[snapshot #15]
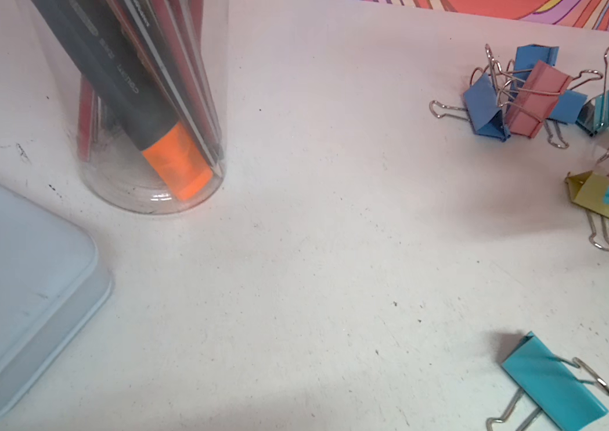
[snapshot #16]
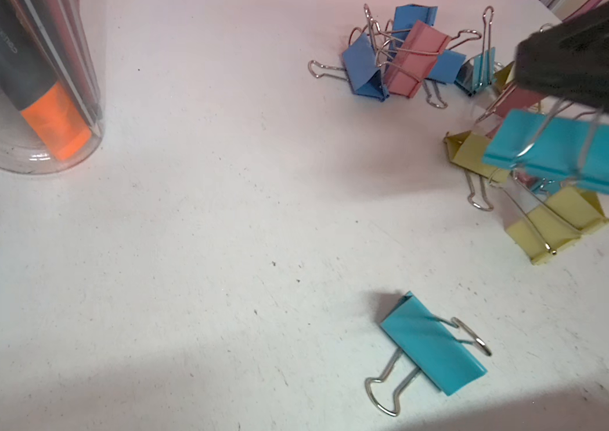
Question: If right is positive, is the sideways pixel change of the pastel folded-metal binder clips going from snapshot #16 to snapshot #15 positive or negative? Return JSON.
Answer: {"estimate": "positive"}

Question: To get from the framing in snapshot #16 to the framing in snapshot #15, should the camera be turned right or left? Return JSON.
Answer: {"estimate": "left"}

